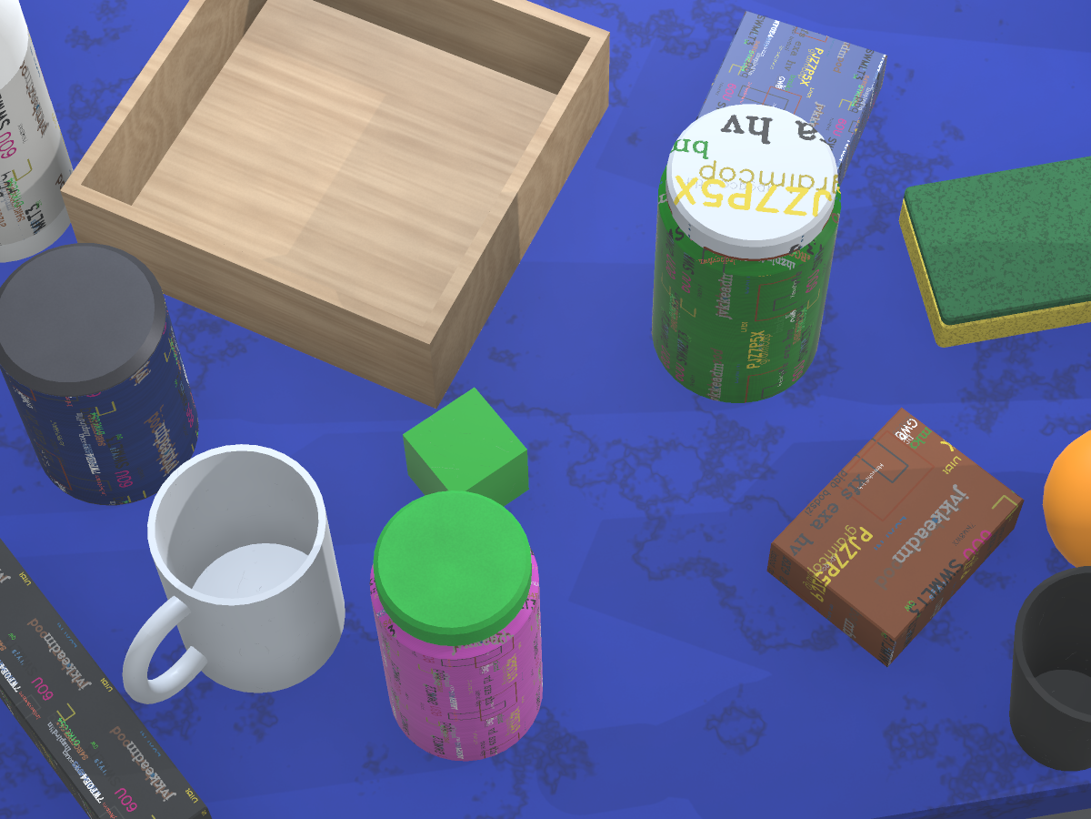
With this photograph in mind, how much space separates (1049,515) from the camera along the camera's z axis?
106.7 centimetres

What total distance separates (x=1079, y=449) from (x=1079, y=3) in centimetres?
28.5

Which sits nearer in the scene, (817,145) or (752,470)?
(817,145)

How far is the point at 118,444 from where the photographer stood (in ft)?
3.490

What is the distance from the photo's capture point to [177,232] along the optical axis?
43.84 inches

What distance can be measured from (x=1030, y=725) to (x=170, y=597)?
0.356 meters

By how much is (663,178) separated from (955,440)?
0.621ft

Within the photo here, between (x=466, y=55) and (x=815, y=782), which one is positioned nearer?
(x=815, y=782)

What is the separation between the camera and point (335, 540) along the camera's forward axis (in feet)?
3.628

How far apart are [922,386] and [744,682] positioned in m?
0.169

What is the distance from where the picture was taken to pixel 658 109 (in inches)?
47.79

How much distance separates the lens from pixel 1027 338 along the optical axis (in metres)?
1.150

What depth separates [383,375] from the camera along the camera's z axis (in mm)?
1132

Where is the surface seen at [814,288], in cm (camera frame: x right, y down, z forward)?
(11.5, -5.2, 106.6)

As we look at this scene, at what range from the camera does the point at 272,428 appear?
44.61 inches

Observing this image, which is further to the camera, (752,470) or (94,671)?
(752,470)

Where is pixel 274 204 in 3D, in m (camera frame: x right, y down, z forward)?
(-0.129, -0.098, 1.187)
